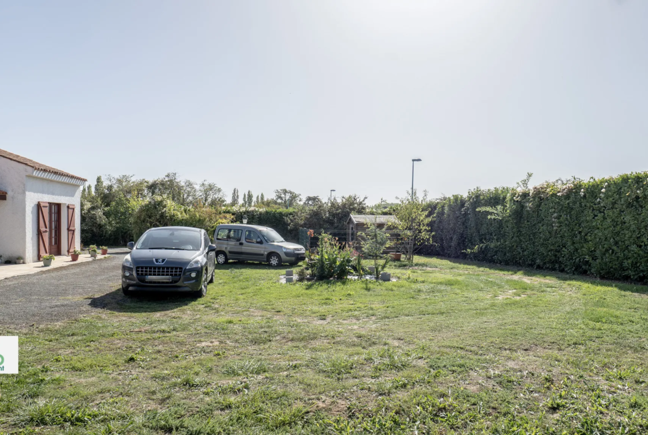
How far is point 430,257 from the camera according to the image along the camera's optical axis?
22.0 m

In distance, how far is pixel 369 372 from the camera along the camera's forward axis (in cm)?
421

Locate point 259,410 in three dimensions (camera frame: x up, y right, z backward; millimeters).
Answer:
(-1558, -522, -3336)

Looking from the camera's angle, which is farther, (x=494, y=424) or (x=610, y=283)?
(x=610, y=283)

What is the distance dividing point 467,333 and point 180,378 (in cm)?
377

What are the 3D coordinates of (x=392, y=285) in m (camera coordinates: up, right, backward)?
(-1.74, 1.76, -10.55)

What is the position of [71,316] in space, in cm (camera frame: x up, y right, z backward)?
(-164, -422, -688)

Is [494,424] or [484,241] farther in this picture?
[484,241]

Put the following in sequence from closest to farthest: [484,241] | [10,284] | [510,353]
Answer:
[510,353] < [10,284] < [484,241]

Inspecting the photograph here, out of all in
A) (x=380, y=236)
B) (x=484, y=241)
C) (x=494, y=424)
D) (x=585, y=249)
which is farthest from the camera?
(x=484, y=241)

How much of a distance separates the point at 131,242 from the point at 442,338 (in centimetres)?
765

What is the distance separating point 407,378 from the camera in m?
4.01

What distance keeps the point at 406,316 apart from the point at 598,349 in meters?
2.78

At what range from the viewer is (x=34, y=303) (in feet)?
26.1

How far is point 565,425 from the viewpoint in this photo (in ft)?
10.4

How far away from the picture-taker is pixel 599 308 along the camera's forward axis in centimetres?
739

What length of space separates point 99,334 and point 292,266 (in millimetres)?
10600

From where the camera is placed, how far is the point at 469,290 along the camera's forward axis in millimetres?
9875

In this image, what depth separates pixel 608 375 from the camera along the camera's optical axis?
4.09 m

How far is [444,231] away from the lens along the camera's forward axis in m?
22.5

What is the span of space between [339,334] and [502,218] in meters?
13.6

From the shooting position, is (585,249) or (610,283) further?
(585,249)

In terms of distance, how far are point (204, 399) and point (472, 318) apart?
470 cm
